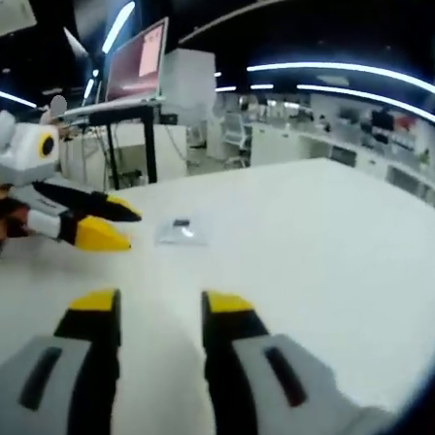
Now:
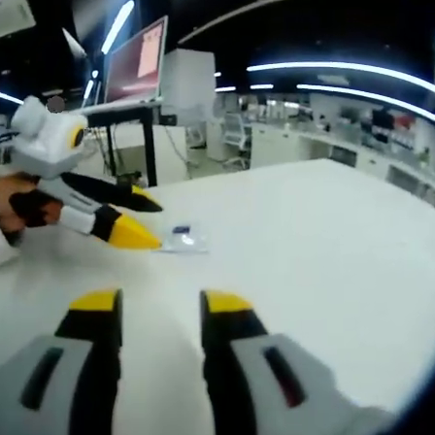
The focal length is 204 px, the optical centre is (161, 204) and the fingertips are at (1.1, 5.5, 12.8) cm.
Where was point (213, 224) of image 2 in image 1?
[212, 220]
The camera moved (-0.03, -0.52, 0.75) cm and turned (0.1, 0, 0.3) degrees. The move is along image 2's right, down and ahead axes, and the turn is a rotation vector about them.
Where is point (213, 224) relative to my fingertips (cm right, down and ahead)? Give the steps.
Match in image 1: (212, 220)
Lens distortion: small
With the camera's turn undone = (212, 220) rotated by (-0.1, 0, -0.3) degrees = (212, 220)
Parallax in y = 220 - 224 = -4 px, too small to triangulate
Estimated depth: about 27.4 cm
Right of the camera: about 7.1 cm
Down from the camera: about 2.8 cm
Offset = (right, down, depth) - fingertips = (7.1, 2.8, 27.4) - (1.1, 5.5, 12.8) = (6.0, -2.7, 14.6) cm
Would the fingertips close on that exact spot? no
